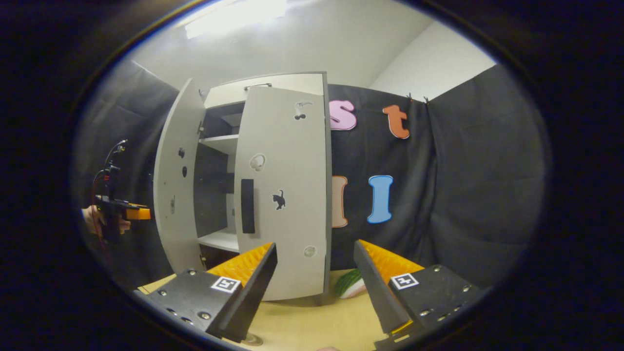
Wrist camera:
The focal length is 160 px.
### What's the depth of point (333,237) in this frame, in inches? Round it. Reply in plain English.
Point (333,237) is at a depth of 33 in.

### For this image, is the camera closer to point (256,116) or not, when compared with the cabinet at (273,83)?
Yes.

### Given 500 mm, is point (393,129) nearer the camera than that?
No.

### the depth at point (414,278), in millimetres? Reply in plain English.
From where the picture was taken, point (414,278) is about 61 mm away.

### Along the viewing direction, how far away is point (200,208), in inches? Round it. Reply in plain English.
Relative to the camera, point (200,208) sits at a depth of 20 in.

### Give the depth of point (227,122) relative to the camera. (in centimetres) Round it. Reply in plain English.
Point (227,122) is at a depth of 66 cm.

